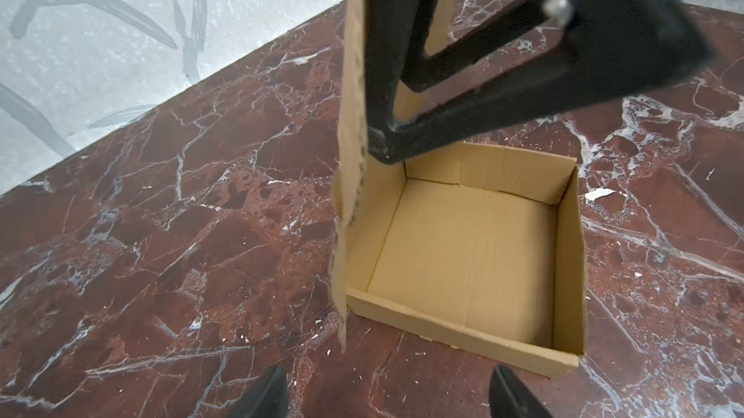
### Before grasping the box at pixel (466, 260), does the gripper need to go left? True or false?
false

### how far till the fingertips are even with the box at pixel (466, 260)
16.3 cm

